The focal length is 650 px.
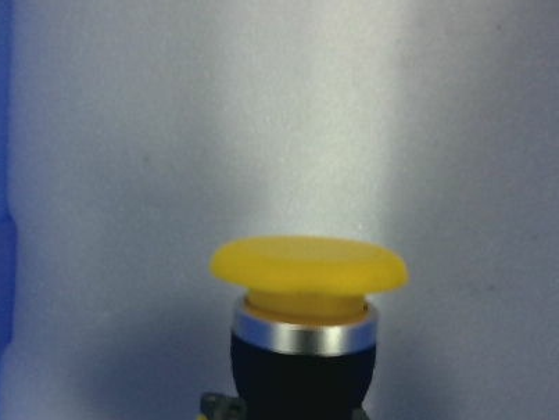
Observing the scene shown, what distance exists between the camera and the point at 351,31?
0.573 ft

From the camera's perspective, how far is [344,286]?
0.129m

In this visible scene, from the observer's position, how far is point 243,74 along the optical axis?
0.569ft

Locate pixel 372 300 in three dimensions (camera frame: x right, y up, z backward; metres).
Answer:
(0.026, -0.025, -0.179)

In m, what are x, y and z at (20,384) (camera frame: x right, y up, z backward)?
(-0.073, -0.049, -0.174)

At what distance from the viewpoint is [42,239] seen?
172 mm

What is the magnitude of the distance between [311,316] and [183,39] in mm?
85

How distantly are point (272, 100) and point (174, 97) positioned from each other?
0.026 meters

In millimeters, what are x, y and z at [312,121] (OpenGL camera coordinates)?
(9, 24, -176)

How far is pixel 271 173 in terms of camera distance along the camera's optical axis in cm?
17.6

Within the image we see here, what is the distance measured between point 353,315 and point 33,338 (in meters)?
0.095

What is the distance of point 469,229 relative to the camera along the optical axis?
0.180 meters

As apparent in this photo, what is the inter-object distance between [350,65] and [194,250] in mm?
64

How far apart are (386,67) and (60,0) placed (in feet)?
0.285

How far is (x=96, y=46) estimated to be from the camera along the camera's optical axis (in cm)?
17.0

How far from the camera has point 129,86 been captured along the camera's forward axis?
6.74 inches

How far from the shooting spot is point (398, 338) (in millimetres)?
181

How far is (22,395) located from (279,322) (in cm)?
9.3
